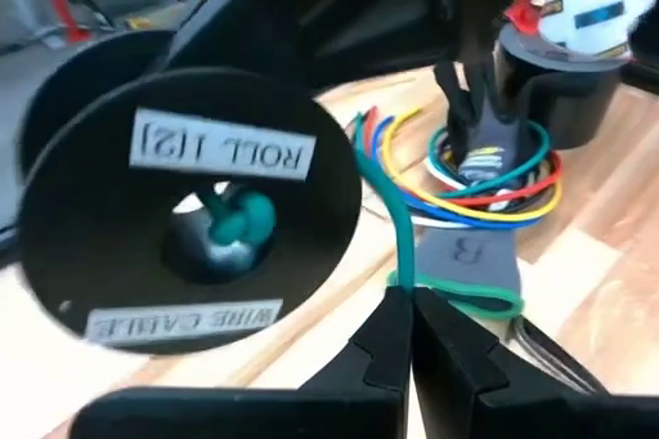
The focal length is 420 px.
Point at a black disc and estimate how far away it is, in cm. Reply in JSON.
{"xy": [99, 204], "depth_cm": 7.0}
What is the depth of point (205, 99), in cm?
7.2
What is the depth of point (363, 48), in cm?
9.9
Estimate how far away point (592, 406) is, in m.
0.034
